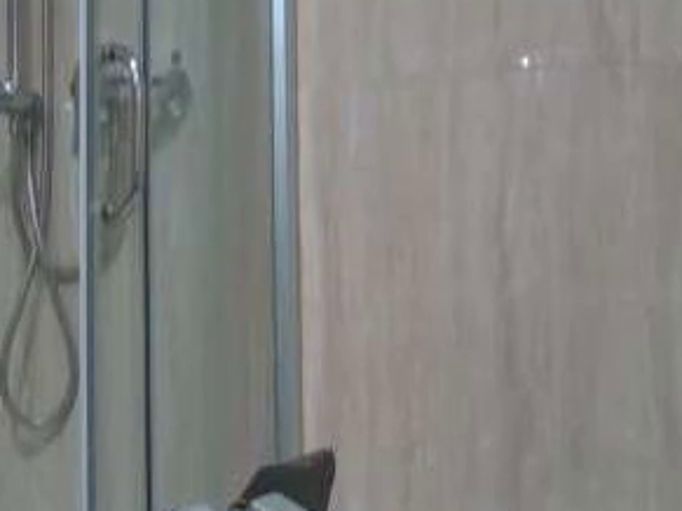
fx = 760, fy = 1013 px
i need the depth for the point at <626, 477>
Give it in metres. 1.175 m.
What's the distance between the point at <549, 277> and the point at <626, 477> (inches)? 10.6 in.
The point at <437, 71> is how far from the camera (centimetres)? 127.1 cm.
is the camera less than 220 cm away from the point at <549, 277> Yes.
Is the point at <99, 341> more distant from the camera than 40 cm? Yes.
